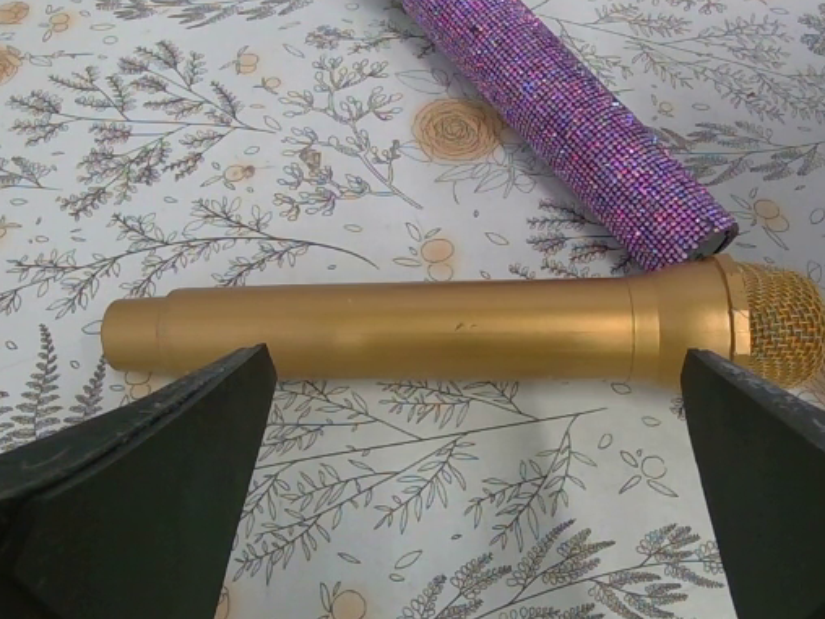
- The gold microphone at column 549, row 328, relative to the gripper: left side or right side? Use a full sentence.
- For alignment with the gold microphone at column 549, row 328, the direction of travel is right.
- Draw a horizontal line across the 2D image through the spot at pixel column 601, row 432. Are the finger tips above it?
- Yes.
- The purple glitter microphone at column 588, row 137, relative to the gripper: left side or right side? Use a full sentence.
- For alignment with the purple glitter microphone at column 588, row 137, the direction of travel is right.
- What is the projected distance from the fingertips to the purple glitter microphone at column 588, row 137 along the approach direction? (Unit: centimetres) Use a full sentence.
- The approach depth from the fingertips to the purple glitter microphone at column 588, row 137 is about 12.9 cm.
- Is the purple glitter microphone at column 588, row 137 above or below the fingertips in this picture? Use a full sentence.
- In the picture, the purple glitter microphone at column 588, row 137 is above the fingertips.
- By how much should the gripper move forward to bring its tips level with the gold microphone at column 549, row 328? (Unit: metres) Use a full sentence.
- The remaining forward travel before the fingers are even with the gold microphone at column 549, row 328 is 0.049 m.
